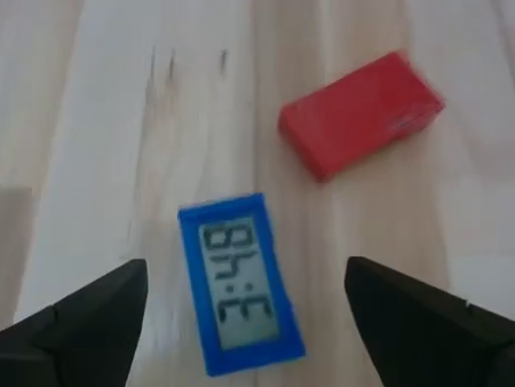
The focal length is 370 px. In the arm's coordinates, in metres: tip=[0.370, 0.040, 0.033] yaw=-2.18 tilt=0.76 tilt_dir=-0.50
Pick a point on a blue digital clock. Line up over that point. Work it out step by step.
Blue digital clock: at (238, 282)
Going straight down, the gripper lands at: (253, 293)
Gap right in the image ≈ -0.006 m
Gap up in the image ≈ 0.003 m
Image right, in the arm's axes = (cos(yaw), sin(yaw)) = (cos(-2.18), sin(-2.18)) = (-0.572, -0.820)
Image up, in the arm's axes = (-sin(yaw), cos(yaw)) = (0.820, -0.572)
Move = gap right × image right + gap up × image up = -0.006 × (-0.572, -0.820) + 0.003 × (0.820, -0.572) = (0.006, 0.003) m
New position = tip + move = (0.370, 0.040) + (0.006, 0.003) = (0.376, 0.043) m
Distance to move = √(0.006² + 0.003²) = 0.007 m
Lined up before the move (within 0.02 m)? 0.007 < 0.02, so yes
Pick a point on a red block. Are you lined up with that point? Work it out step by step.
Red block: at (361, 112)
Going straight down, the gripper lands at: (253, 293)
Gap right in the image ≈ 0.048 m
Gap up in the image ≈ 0.073 m
Image right, in the arm's axes = (cos(yaw), sin(yaw)) = (cos(-2.18), sin(-2.18)) = (-0.572, -0.820)
Image up, in the arm's axes = (-sin(yaw), cos(yaw)) = (0.820, -0.572)
Move = gap right × image right + gap up × image up = 0.048 × (-0.572, -0.820) + 0.073 × (0.820, -0.572) = (0.032, -0.081) m
New position = tip + move = (0.370, 0.040) + (0.032, -0.081) = (0.402, -0.041) m
Distance to move = √(0.032² + (-0.081)²) = 0.087 m
Lined up (within 0.02 m)? 0.087 ≥ 0.02, so no
